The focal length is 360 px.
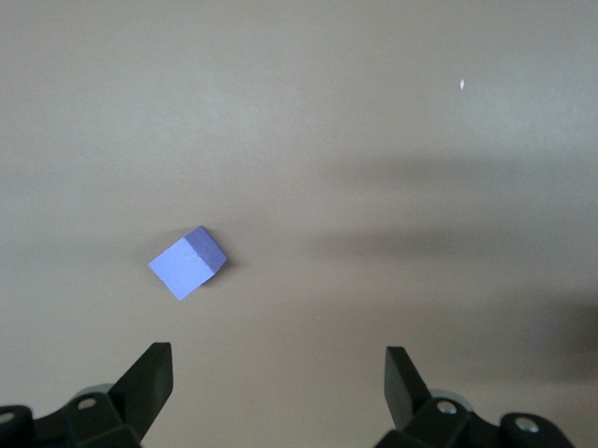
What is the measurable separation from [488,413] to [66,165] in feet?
2.25

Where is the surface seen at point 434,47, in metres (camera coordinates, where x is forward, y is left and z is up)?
(0.418, -0.155, 0.211)

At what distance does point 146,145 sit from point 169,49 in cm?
12.0

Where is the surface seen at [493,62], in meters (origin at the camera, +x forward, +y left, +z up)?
(0.419, -0.224, 0.194)

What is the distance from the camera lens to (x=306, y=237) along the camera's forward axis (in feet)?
1.57

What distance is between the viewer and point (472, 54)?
1.372ft

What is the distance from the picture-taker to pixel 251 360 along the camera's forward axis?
1.723 ft

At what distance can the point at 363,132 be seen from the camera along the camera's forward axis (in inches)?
17.49

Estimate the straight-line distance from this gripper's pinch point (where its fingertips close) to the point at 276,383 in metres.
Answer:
0.41

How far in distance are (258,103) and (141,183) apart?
0.18 meters

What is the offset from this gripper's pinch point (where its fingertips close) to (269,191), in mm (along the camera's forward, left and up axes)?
(303, 31, 109)

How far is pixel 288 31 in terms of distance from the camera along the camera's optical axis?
422 millimetres

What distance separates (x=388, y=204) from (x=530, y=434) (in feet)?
1.26

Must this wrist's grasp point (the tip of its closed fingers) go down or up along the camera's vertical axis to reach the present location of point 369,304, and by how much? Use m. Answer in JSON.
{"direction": "down", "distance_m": 0.043}

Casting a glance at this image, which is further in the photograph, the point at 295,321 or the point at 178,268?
the point at 295,321

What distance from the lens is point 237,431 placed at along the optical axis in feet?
1.82

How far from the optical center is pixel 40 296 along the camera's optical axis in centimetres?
51.8

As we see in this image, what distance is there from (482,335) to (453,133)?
10.96 inches

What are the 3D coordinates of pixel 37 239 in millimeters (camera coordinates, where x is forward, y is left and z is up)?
(498, 367, -16)

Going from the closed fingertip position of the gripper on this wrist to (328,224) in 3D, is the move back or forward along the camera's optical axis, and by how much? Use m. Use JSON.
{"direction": "forward", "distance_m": 0.309}

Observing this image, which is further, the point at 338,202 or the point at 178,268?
the point at 338,202

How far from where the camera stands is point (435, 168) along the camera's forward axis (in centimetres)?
45.0

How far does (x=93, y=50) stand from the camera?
438 mm

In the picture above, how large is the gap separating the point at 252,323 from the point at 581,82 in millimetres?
508

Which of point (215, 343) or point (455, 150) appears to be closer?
point (455, 150)
